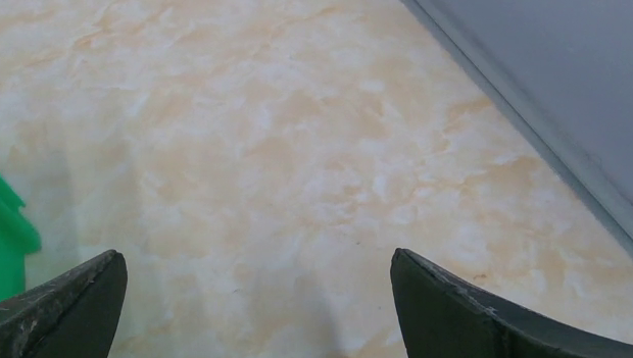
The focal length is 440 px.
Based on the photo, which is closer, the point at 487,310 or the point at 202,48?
the point at 487,310

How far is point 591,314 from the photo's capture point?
0.723 feet

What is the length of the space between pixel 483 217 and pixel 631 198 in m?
0.089

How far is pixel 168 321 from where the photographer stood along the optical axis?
19.9cm

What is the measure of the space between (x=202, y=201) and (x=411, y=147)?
0.128 m

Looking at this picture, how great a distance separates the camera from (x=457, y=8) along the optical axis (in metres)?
0.369

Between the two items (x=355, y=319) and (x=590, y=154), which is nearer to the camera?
(x=355, y=319)

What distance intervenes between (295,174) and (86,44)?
7.44 inches

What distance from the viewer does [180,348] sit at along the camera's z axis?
193 millimetres

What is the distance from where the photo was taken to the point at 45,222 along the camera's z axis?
0.223 metres

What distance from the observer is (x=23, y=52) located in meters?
0.298

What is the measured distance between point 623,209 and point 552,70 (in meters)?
0.111

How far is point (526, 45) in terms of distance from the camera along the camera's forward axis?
0.337m

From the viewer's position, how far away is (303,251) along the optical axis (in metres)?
0.226

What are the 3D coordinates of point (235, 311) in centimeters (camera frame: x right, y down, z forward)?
(-3.9, 6.3, 20.5)

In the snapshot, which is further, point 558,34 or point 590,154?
point 558,34

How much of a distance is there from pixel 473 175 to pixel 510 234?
0.129 feet

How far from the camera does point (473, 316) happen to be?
0.310 feet

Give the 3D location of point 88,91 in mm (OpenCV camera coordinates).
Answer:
(-152, -59, 281)

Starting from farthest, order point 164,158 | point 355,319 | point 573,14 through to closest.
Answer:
point 573,14, point 164,158, point 355,319

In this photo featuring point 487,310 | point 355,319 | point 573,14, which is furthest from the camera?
point 573,14

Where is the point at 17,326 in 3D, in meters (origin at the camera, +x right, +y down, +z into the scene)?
(-0.057, 0.028, 0.077)
